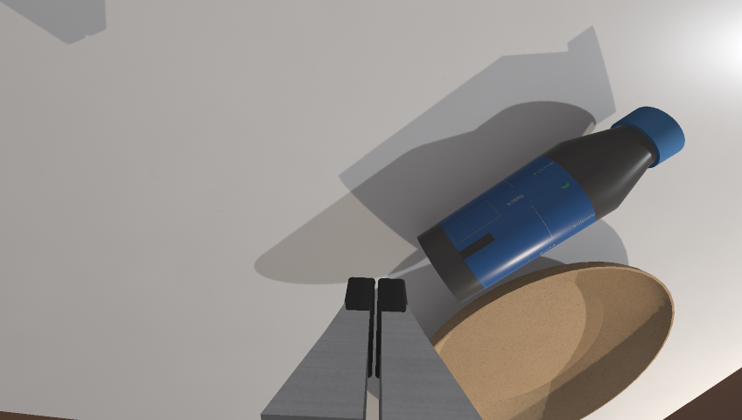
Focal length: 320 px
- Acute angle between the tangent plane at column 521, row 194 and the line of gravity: 21°
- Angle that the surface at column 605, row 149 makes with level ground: 63°
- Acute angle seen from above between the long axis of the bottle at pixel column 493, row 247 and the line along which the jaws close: 35°
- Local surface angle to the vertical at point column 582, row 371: 67°
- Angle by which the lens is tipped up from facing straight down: 32°
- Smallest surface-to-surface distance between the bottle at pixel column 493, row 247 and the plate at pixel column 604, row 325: 1.9 centimeters
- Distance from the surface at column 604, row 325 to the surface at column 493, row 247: 20.9 centimeters
